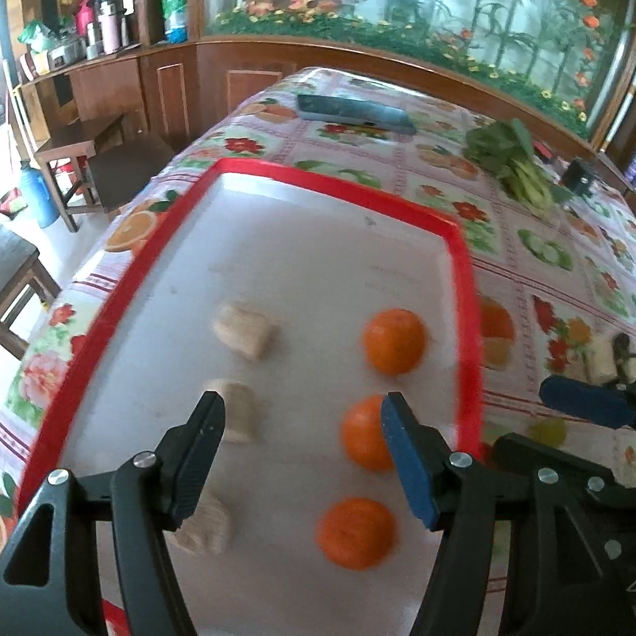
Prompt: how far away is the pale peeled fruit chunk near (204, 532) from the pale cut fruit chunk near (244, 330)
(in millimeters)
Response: 96

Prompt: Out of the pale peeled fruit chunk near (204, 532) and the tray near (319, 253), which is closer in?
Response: pale peeled fruit chunk

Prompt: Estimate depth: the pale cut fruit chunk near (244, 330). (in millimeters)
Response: 154

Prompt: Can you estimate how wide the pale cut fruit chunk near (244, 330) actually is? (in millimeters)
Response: 30

